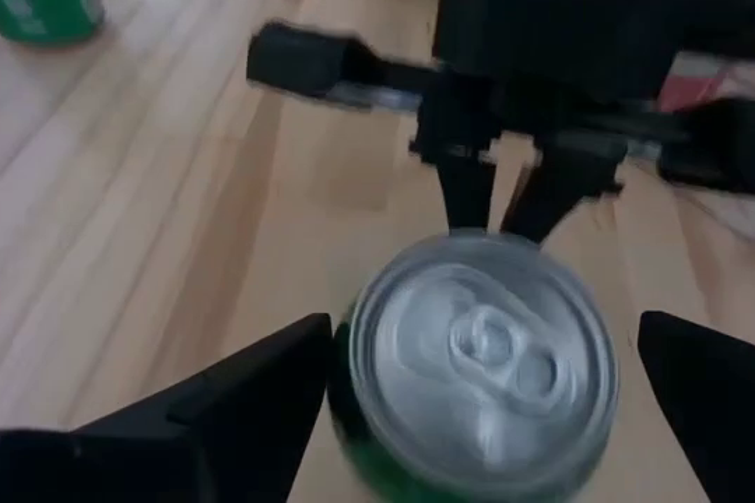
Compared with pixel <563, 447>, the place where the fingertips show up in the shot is higher.
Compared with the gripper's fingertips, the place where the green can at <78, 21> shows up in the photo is higher.
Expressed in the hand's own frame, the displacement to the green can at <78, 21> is 25.0 cm to the left, 10.0 cm up and 23.3 cm forward.
